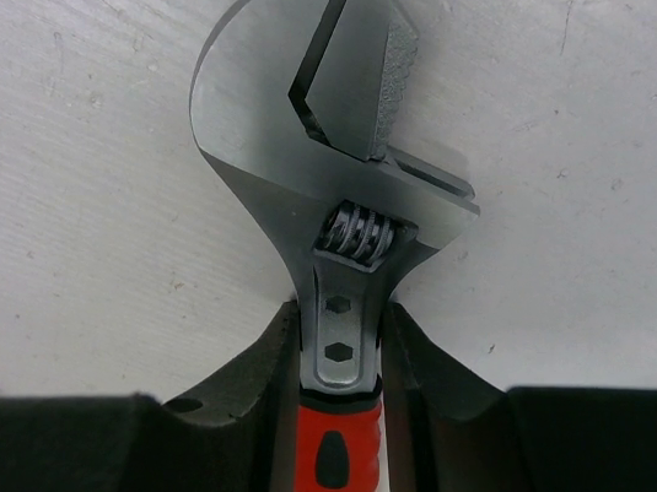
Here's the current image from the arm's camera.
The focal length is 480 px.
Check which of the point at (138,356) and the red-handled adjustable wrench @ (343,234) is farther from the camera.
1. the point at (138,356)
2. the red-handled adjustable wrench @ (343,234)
1
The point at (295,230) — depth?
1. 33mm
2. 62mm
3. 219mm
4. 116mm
4
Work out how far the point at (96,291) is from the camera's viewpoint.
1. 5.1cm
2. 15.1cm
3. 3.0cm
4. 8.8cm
2
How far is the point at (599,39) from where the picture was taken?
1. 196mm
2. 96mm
2
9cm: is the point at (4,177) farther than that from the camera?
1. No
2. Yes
2
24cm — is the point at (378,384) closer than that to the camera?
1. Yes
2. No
1
